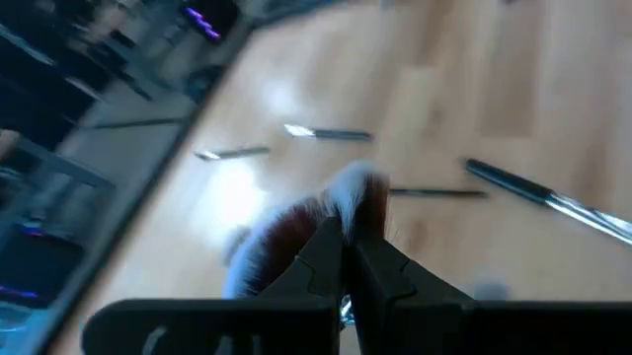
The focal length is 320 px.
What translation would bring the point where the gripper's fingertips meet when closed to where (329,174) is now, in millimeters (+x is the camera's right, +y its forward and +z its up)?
(2, 238, 27)

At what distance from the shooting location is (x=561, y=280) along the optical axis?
0.639 feet

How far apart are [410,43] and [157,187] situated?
18.00 inches

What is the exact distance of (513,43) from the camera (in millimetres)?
305

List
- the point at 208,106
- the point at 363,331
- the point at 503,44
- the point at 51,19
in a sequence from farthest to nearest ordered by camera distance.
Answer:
the point at 51,19 > the point at 208,106 > the point at 503,44 > the point at 363,331

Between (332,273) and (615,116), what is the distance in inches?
10.63

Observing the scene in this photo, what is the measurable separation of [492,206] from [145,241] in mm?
464

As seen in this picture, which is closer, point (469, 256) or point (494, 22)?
point (469, 256)

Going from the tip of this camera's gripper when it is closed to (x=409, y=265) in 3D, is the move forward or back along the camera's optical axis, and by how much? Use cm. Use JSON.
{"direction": "back", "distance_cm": 3.8}

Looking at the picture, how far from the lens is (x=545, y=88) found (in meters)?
0.27

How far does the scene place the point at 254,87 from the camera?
1.793 ft

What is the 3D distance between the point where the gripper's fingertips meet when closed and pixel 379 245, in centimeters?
2.6

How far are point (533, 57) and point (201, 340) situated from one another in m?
0.35

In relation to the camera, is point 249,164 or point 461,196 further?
point 249,164

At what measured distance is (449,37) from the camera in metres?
0.36

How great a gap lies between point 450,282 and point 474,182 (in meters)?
0.08

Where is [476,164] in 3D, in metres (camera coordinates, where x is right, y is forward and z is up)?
(0.128, 0.258, 0.014)

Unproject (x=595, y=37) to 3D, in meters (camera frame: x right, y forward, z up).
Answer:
(0.231, 0.264, 0.119)

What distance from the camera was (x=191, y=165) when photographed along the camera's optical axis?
525mm

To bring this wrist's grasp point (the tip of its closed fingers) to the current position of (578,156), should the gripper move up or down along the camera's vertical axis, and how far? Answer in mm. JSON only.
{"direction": "up", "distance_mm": 37}

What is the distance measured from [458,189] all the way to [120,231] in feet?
1.75

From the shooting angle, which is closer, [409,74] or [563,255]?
[563,255]

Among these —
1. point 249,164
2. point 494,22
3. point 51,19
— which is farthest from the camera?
point 51,19

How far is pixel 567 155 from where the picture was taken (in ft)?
0.75

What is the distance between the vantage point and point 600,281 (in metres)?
0.18

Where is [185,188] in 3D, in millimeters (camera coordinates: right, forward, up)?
(-207, 496, -12)

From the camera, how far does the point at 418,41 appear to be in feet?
1.25
